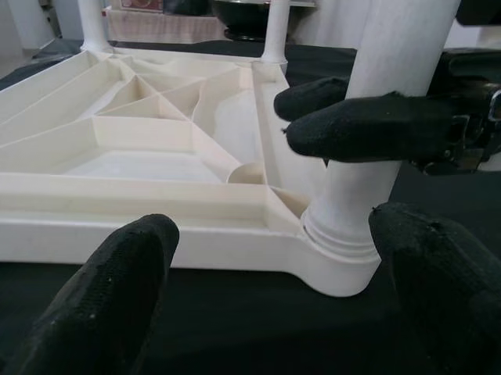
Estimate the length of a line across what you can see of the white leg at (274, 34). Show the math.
True size: about 3.7 cm
Endpoints: (266, 34), (285, 35)
Size in pixels = sqrt((285 - 266)^2 + (35 - 34)^2) = 19 px
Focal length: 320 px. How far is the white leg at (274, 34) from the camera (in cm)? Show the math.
Distance = focal length * true size / size in pixels = 320 * 3.7 / 19 = 62.3 cm
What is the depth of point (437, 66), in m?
0.136
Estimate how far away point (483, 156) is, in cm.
13.1
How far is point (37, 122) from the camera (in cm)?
28.2
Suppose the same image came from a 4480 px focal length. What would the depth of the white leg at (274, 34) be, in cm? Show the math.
Distance = focal length * true size / size in pixels = 4480 * 3.7 / 19 = 872.4 cm
